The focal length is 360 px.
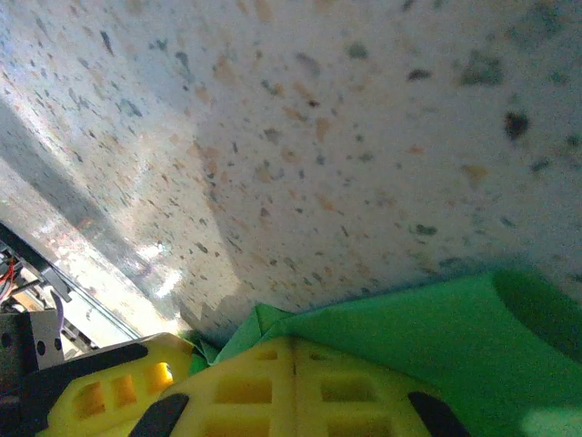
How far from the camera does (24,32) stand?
7.1 cm

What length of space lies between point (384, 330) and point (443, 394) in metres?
0.017

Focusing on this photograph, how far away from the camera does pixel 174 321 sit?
0.542ft

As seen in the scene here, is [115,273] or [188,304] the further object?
[115,273]

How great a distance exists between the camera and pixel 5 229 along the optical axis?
34.1 centimetres

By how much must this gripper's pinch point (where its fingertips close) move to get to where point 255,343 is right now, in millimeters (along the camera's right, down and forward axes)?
(-11, -2, 2)

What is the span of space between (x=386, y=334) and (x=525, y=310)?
0.025 meters

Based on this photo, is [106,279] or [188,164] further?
[106,279]

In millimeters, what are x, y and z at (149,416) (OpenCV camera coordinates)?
(-23, 32, 58)

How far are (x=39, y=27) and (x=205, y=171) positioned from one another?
4.2cm

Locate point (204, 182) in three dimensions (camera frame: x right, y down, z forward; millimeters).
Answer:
(-17, -8, 68)

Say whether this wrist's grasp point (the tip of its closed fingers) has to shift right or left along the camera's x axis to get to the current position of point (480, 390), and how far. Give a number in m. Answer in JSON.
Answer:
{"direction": "right", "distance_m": 0.030}

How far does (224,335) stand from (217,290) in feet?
0.114

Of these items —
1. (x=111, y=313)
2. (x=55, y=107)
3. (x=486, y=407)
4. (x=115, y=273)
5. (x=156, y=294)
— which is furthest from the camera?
(x=111, y=313)

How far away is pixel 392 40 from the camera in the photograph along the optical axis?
0.032 meters

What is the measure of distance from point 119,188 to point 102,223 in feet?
0.135

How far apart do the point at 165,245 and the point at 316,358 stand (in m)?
0.055

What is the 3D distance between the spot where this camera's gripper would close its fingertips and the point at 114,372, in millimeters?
76

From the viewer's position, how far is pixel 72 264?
0.241 metres

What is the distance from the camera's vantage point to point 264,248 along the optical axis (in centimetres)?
7.1

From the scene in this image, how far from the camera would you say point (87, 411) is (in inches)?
4.87

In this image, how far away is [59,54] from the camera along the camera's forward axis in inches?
2.70

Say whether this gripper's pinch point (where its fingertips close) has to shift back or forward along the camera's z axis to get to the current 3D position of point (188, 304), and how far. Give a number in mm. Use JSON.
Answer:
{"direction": "forward", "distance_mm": 38}

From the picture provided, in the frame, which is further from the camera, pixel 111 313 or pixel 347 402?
pixel 111 313

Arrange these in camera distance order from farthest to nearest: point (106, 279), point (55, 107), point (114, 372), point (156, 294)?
1. point (106, 279)
2. point (156, 294)
3. point (114, 372)
4. point (55, 107)

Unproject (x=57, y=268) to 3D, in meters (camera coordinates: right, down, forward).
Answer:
(-0.205, 0.040, 0.308)

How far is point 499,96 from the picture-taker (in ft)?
0.098
